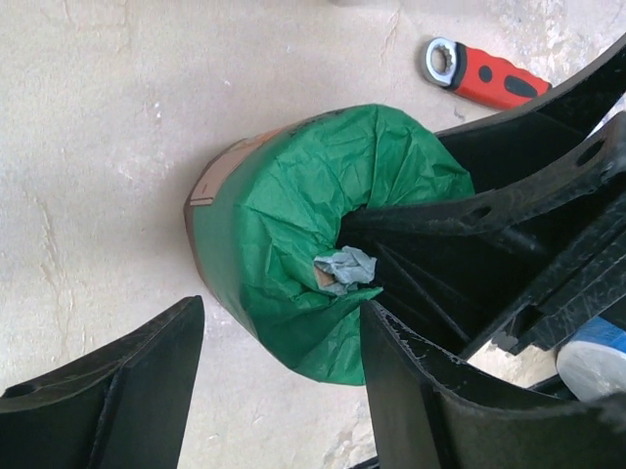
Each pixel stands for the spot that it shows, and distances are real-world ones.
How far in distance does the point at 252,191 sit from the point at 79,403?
90 millimetres

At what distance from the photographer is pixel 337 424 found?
1.001 ft

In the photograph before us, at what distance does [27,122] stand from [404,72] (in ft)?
0.772

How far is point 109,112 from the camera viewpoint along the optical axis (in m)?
0.215

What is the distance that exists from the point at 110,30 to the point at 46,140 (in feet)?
0.211

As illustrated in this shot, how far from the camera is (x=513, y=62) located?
0.352 m

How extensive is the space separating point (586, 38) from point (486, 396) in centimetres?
44.9

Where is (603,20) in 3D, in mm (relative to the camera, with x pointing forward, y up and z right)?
(406, 204, 277)

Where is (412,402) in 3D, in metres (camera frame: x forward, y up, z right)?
(0.080, -0.032, 0.019)

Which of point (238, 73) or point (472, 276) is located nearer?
point (472, 276)

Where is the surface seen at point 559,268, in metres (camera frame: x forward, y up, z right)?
(0.113, -0.009, 0.065)

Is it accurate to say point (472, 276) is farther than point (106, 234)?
No

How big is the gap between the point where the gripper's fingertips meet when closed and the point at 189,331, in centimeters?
3.5

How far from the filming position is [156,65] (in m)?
0.223

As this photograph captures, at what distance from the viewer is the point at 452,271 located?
0.145m

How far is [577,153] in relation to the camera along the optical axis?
11.0 cm

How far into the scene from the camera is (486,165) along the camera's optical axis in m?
0.197

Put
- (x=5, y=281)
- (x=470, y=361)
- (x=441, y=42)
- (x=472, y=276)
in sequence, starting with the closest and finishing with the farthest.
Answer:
(x=472, y=276) → (x=5, y=281) → (x=441, y=42) → (x=470, y=361)

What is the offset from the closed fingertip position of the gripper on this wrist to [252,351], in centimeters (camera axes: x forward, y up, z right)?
(11.9, -4.9, -2.7)

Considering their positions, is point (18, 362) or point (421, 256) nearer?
point (421, 256)

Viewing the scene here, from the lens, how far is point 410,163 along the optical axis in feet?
0.543

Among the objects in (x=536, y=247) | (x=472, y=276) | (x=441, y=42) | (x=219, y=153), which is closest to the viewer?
(x=536, y=247)

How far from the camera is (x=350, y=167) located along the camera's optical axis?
158mm

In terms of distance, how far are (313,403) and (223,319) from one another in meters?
0.093

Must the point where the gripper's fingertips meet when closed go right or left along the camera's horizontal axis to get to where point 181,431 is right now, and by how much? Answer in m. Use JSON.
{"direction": "left", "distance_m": 0.026}

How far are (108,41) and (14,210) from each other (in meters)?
0.097

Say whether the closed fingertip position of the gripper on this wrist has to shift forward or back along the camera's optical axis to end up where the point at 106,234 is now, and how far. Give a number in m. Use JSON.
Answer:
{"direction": "forward", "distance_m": 0.072}
